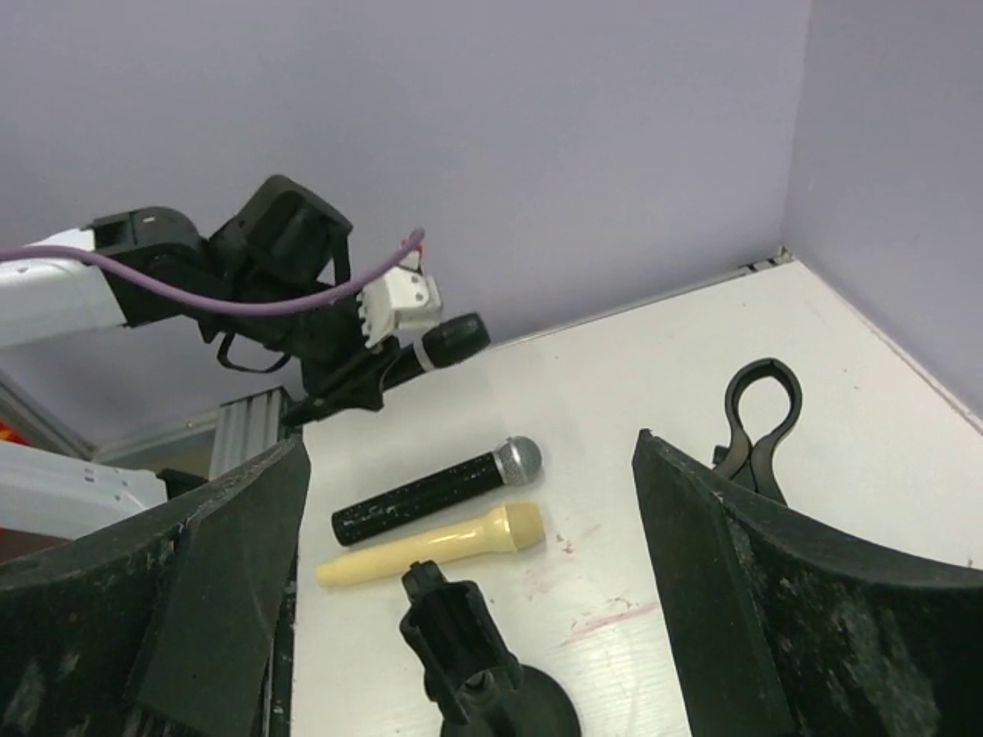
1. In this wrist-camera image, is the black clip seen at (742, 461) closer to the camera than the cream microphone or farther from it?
Closer
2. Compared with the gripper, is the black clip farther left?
No
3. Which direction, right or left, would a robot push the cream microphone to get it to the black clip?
Right
